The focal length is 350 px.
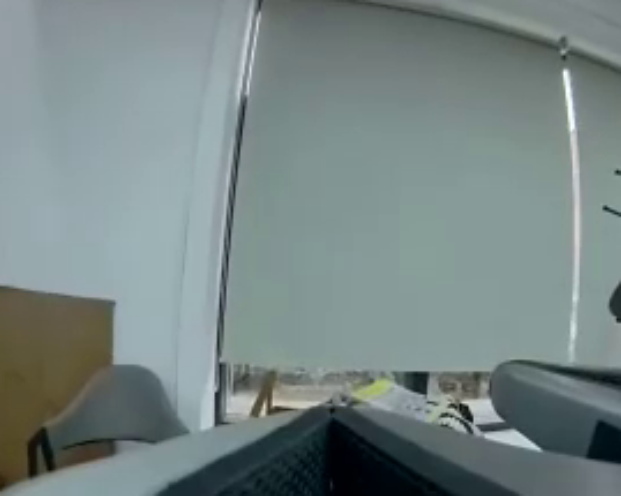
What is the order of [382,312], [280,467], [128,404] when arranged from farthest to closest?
[382,312], [128,404], [280,467]

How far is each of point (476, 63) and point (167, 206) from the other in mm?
1652

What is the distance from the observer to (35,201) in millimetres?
1243

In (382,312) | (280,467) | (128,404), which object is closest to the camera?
(280,467)

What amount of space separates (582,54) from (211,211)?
7.570ft

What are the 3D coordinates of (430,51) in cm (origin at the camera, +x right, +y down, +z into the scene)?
(60.3, -99.6, 155.5)

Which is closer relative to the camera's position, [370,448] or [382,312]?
[370,448]

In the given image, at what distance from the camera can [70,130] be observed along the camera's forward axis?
1.265 meters

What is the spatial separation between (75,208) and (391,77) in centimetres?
152.2

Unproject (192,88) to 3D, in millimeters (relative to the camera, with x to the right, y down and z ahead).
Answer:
(-483, -647, 1305)

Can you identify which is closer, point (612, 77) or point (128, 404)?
point (128, 404)

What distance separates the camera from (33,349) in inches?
46.38

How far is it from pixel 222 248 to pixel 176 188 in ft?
1.027

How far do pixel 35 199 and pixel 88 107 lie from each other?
17.62 inches

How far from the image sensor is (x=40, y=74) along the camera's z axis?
1.264m

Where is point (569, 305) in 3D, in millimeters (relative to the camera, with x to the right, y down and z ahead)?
(1356, 311, 1554)

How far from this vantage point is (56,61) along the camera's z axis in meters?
1.271

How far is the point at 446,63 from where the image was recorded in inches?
61.32

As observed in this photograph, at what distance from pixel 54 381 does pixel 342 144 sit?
62.46 inches

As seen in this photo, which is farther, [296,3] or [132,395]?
[296,3]

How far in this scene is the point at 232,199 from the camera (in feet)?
4.866

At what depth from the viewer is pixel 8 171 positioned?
1.238 m

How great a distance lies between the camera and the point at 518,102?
61.99 inches
